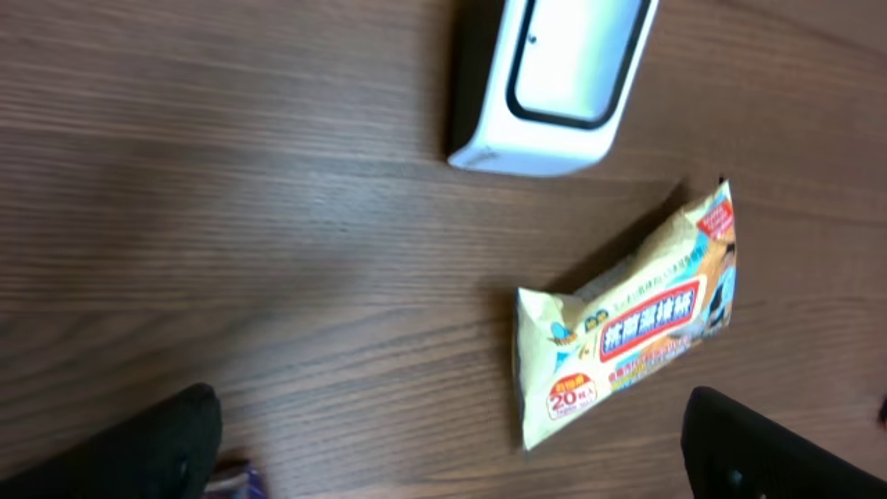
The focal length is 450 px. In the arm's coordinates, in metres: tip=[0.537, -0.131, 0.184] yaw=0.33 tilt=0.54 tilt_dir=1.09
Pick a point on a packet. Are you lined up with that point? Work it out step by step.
Packet: pixel (682, 309)
Going straight down, the gripper lands at: (316, 277)
Error right in the picture ≈ 0.259 m
Error up in the picture ≈ -0.032 m
Picture right, in the arm's axes = (cos(yaw), sin(yaw)) = (cos(0.33), sin(0.33)) = (0.946, 0.324)
Picture up, in the arm's axes = (-sin(yaw), cos(yaw)) = (-0.324, 0.946)
Move = error right × picture right + error up × picture up = 0.259 × (0.946, 0.324) + (-0.032) × (-0.324, 0.946) = (0.255, 0.054) m
Goal = tip + move = (0.537, -0.131) + (0.255, 0.054) = (0.792, -0.077) m
Length of the move = √(0.255² + 0.054²) = 0.261 m
Lined up (within 0.02 m)? 0.261 ≥ 0.02, so no
